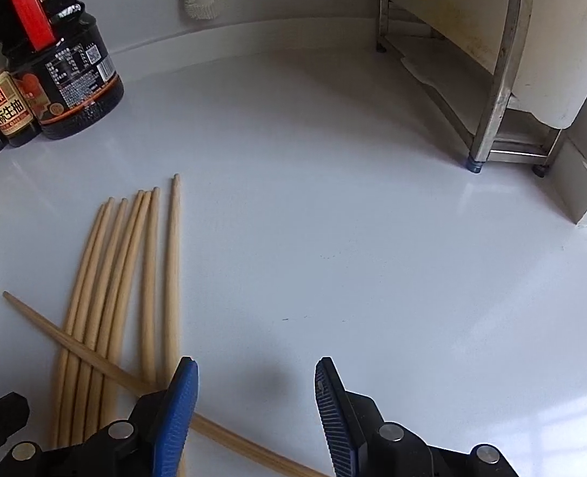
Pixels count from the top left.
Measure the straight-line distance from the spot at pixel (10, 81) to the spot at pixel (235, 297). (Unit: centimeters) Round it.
34
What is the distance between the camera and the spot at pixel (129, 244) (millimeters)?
176
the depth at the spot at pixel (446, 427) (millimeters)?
117
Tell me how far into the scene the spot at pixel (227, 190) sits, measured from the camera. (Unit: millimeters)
203
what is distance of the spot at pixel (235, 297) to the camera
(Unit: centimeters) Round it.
16
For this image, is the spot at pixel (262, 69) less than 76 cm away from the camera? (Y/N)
Y.
